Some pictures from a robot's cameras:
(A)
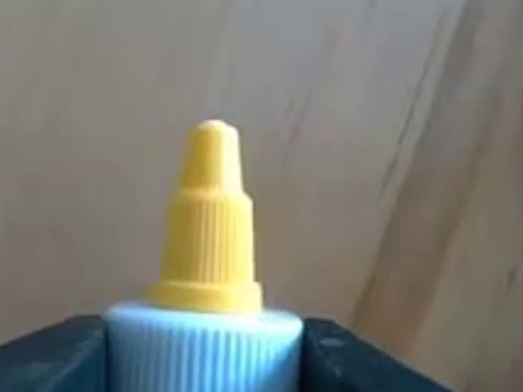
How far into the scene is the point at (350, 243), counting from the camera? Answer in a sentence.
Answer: It's roughly 12.5 cm from the lens.
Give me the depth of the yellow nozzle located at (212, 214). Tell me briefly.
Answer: Around 10.3 cm.
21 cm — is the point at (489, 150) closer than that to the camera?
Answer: Yes
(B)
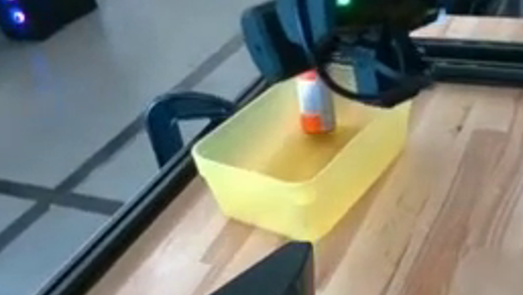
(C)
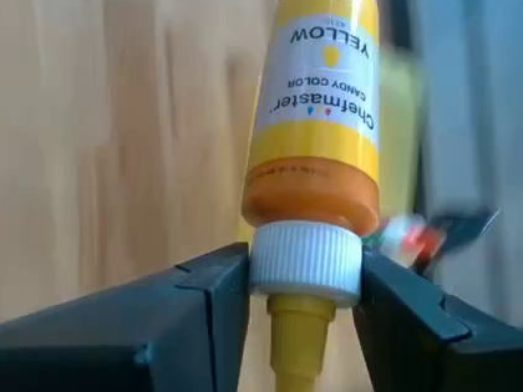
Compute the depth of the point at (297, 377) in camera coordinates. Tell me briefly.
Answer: Roughly 8.6 cm.
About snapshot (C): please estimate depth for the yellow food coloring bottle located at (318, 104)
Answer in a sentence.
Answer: The yellow food coloring bottle located at (318, 104) sits about 9.8 cm away.
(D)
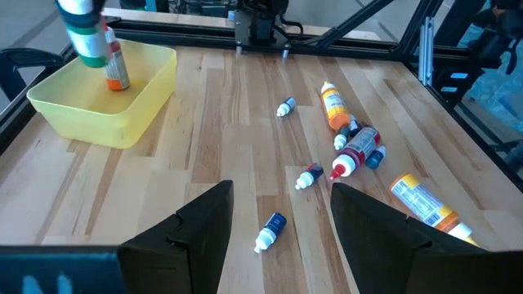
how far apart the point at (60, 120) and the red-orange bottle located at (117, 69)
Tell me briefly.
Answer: 13.5 cm or so.
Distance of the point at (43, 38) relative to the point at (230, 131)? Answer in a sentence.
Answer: It comes to 266.2 cm.
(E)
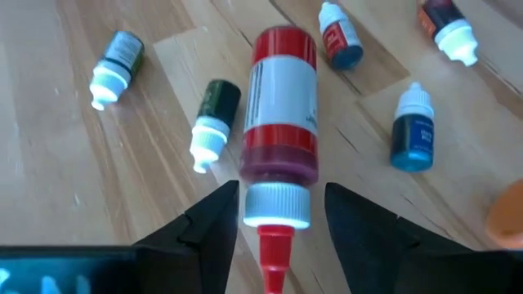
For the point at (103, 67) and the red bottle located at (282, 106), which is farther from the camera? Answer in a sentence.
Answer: The point at (103, 67) is the more distant one.
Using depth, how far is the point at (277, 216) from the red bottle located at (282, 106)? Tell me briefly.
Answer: About 4.2 cm, straight-line.
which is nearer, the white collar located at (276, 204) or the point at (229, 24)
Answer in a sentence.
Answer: It looks like the white collar located at (276, 204) is nearer.
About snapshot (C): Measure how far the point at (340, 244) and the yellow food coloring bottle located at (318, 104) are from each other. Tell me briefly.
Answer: 3.4 cm
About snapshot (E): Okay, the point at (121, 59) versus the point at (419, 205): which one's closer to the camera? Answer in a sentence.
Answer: The closer one is the point at (419, 205).
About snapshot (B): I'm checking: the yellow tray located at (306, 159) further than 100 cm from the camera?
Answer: No
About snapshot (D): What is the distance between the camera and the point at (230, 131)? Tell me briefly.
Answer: About 41.7 cm.
